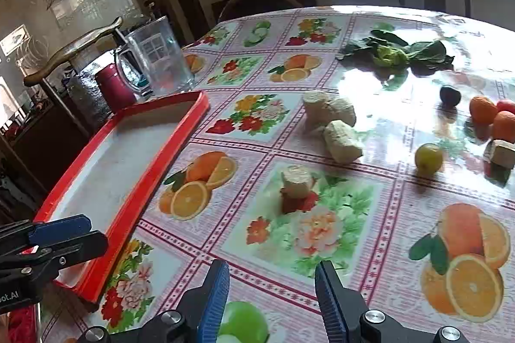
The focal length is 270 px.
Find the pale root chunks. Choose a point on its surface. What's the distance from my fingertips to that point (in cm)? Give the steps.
Where the fingertips would meet: pixel (272, 271), depth ≈ 12.9 cm
Pale root chunks: pixel (342, 141), depth ≈ 21.2 cm
Forward = object depth − fingertip depth = 21.2 − 12.9 = 8.3 cm
Right of the fingertips ≈ 5.9 cm
Down from the fingertips ≈ -8.4 cm
Distance = √(forward² + right² + down²) = √(8.3² + 5.9² + (-8.4)²) = 13.2 cm
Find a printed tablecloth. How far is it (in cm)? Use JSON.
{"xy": [350, 230], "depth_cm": 18.5}
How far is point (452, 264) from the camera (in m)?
0.14
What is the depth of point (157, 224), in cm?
23.9
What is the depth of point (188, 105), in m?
0.36
